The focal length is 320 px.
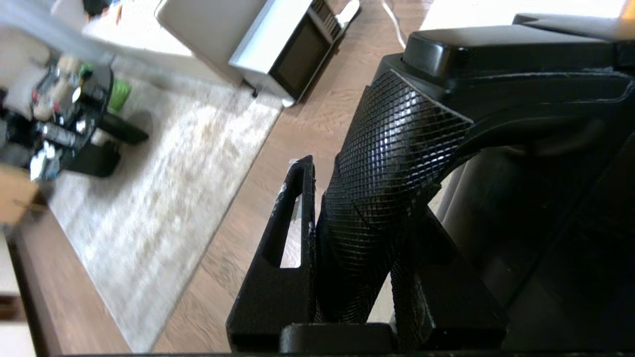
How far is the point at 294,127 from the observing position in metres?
1.70

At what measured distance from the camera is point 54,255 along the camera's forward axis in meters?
2.60

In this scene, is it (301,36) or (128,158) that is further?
(128,158)

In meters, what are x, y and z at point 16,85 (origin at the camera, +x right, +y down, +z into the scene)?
(-2.844, -0.921, 3.004)

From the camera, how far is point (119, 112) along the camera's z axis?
2924mm

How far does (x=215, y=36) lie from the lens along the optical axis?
5.228 ft

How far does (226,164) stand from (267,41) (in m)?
0.73

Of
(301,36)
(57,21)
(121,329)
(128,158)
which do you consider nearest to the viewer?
(301,36)

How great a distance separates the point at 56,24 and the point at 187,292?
121.20 inches

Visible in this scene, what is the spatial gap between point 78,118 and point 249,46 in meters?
1.34

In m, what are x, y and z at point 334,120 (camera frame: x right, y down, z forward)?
(0.082, -0.309, 1.585)

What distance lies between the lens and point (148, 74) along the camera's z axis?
2898 millimetres

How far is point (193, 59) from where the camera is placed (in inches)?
67.13

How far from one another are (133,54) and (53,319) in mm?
2061

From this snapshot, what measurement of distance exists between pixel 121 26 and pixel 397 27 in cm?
212.1

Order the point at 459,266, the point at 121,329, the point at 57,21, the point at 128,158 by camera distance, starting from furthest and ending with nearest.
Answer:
the point at 57,21 > the point at 128,158 > the point at 121,329 > the point at 459,266

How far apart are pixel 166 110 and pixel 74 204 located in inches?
47.25

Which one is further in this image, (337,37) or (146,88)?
(146,88)

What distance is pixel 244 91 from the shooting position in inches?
81.00

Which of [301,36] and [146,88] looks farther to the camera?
[146,88]

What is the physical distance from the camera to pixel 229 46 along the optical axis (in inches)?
65.94

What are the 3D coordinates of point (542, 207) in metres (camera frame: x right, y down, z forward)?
(0.059, 0.007, 0.083)

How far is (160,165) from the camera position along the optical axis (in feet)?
7.39
